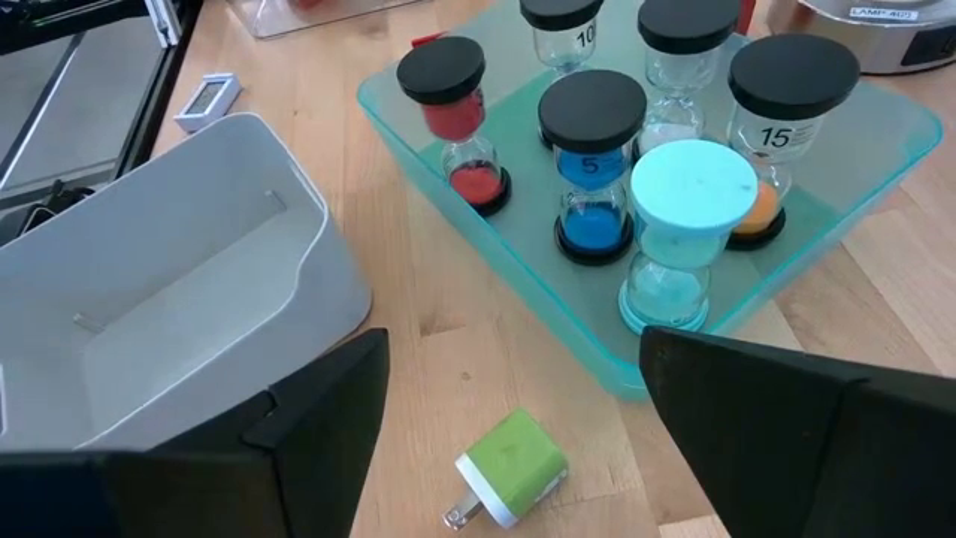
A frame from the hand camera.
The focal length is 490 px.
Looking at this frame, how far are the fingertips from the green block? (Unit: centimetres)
11.3
